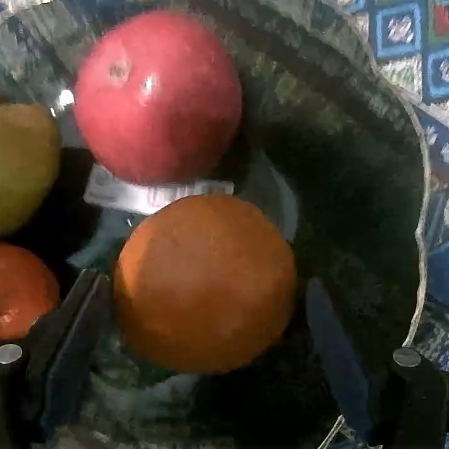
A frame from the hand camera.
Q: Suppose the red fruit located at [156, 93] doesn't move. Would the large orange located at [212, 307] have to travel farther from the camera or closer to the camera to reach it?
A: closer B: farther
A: B
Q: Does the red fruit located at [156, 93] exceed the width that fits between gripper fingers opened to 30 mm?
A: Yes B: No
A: A
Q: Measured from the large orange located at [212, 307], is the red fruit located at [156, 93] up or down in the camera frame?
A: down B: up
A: B
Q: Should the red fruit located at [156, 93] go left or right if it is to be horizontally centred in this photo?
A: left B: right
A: B
